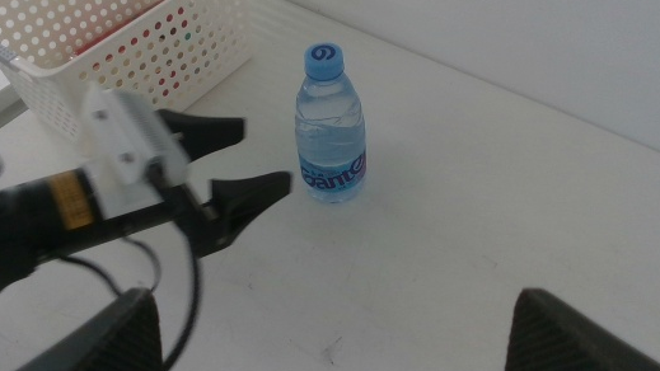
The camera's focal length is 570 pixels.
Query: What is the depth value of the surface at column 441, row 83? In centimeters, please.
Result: 67.2 centimeters.
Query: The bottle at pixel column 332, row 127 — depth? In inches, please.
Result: 19.4 inches.
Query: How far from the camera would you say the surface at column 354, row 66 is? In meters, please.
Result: 0.699 meters.
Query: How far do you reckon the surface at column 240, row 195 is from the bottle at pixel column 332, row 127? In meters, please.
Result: 0.124 meters.
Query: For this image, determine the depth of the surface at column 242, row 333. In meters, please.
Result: 0.490 meters.
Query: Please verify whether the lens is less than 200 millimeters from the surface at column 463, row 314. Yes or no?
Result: No.
